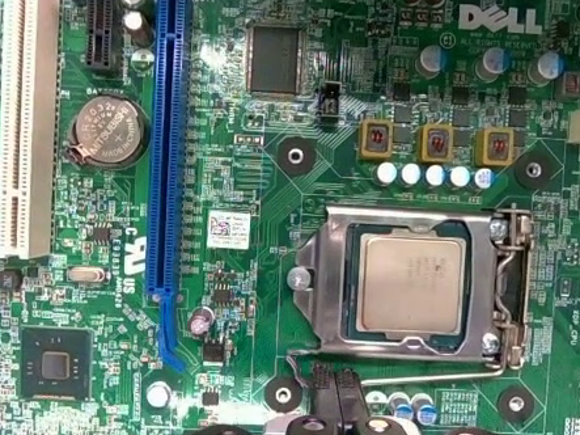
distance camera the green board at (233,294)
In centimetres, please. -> 16 centimetres.
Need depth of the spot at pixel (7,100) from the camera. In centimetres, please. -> 15 centimetres from the camera.
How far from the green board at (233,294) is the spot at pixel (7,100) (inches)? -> 3 inches or so.
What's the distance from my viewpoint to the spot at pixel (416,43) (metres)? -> Somewhere near 0.16 metres.
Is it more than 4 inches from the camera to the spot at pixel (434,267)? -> yes
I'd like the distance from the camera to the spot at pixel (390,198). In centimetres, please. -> Close to 16 centimetres.
